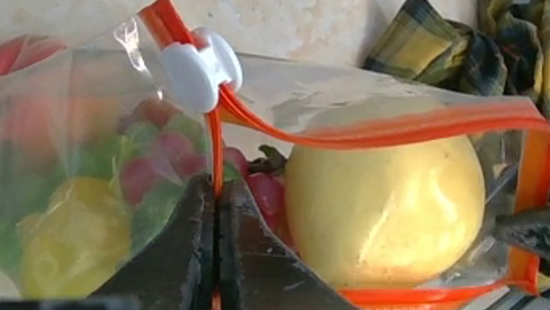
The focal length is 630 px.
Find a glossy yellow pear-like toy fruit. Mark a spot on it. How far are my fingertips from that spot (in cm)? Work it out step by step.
Where the fingertips would meet: pixel (220, 194), depth ~ 14.9 cm
Glossy yellow pear-like toy fruit: pixel (385, 217), depth ~ 21.5 cm
Forward = object depth - fingertip depth = 21.5 - 14.9 = 6.6 cm
Right of the fingertips ~ 5.7 cm
Down from the fingertips ~ 1.7 cm
Straight-line distance = sqrt(forward**2 + right**2 + down**2) = sqrt(6.6**2 + 5.7**2 + 1.7**2) = 8.9 cm
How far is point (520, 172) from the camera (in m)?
0.249
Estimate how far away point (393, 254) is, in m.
0.217
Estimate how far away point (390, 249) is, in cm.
21.7
